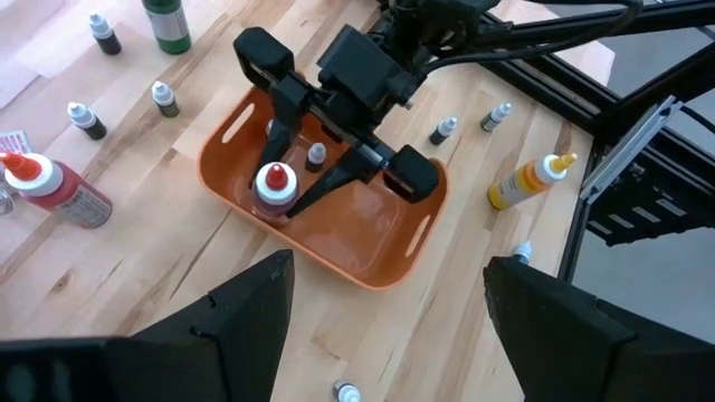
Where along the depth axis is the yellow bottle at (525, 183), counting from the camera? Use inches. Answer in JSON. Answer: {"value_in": 15.1}
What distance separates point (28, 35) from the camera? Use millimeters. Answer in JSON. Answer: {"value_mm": 367}
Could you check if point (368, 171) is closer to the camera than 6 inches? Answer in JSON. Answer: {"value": false}
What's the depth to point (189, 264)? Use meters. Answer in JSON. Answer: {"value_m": 0.340}
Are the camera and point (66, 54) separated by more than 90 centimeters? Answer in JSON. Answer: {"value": false}
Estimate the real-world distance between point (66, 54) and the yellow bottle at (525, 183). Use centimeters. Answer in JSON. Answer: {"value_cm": 49.9}
